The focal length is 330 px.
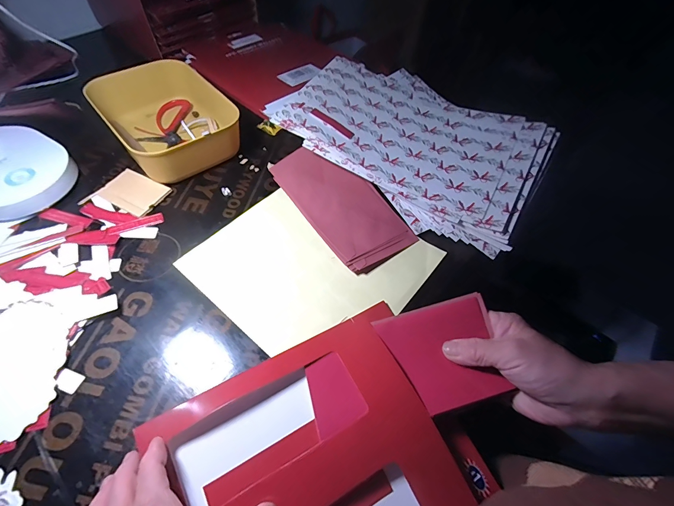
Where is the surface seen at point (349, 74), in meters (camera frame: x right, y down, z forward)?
(0.018, -0.257, 0.478)

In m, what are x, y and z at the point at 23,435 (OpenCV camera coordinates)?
(-0.244, 0.142, 0.258)

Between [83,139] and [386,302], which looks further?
[83,139]

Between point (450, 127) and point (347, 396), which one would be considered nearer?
point (347, 396)

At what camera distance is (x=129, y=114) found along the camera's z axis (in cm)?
48.8

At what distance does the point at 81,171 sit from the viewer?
42.3cm

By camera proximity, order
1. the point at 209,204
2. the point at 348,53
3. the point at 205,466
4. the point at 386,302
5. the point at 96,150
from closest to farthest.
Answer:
the point at 205,466
the point at 386,302
the point at 209,204
the point at 96,150
the point at 348,53

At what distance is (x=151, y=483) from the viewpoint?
0.210 meters

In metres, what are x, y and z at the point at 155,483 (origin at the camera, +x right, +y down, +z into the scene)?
(-0.115, 0.147, 0.210)

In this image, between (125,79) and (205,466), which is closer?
(205,466)

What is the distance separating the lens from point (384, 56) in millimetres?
1138

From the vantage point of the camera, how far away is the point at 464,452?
0.946 feet

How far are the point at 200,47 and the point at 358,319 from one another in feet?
1.769

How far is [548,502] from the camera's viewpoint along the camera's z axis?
21.2cm

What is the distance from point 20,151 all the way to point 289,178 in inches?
12.80

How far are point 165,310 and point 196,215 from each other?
0.123 m

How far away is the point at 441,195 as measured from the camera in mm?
393

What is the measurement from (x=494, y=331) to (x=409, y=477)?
144 millimetres

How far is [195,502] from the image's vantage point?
239 millimetres

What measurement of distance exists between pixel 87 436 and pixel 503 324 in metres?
0.361

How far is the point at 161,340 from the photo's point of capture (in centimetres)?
30.8

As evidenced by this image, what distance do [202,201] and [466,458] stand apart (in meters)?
0.388

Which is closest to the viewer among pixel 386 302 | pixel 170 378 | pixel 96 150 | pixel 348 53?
pixel 170 378
